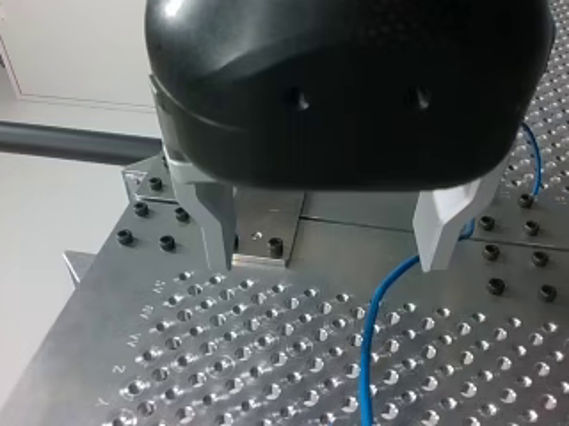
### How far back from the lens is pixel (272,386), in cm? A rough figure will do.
Estimated at 28 cm.

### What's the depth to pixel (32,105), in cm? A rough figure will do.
Close to 185 cm.

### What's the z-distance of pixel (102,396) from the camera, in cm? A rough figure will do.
I'd estimate 28 cm.

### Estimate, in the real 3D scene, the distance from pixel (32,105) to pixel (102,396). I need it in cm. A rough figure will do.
They're about 181 cm apart.

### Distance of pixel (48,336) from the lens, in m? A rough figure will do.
Roughly 0.30 m from the viewpoint.

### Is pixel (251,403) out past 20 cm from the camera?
yes

